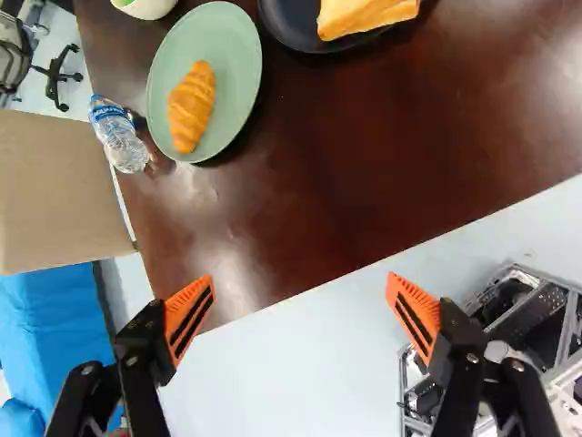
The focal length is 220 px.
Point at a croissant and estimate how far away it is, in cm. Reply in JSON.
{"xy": [191, 100], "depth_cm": 33.1}
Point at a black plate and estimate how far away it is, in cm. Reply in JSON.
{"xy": [289, 20], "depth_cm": 29.5}
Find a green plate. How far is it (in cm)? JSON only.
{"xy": [216, 34], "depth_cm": 34.9}
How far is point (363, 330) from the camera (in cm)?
96.5
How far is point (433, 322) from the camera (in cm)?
12.3
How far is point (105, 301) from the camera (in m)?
1.734
